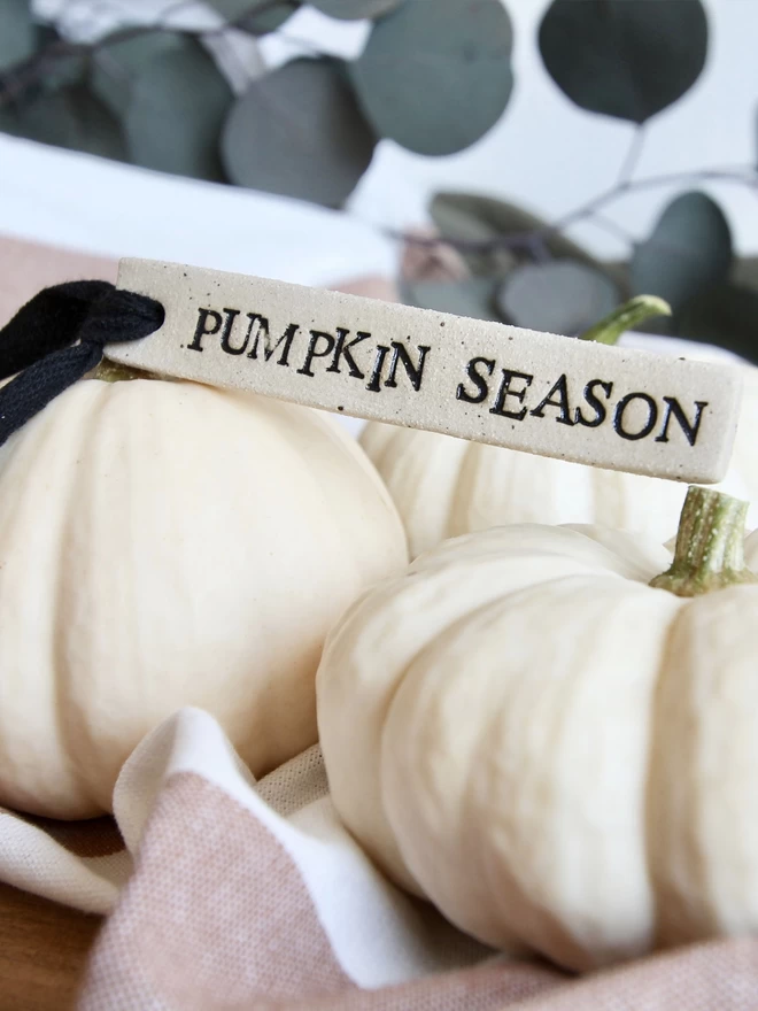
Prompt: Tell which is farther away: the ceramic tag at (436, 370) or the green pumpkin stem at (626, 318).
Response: The green pumpkin stem.

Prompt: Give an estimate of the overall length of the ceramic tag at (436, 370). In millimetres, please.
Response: 88mm.

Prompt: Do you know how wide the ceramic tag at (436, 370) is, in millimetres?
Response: 16mm.

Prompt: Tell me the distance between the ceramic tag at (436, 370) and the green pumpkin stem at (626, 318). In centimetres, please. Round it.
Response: 6cm.

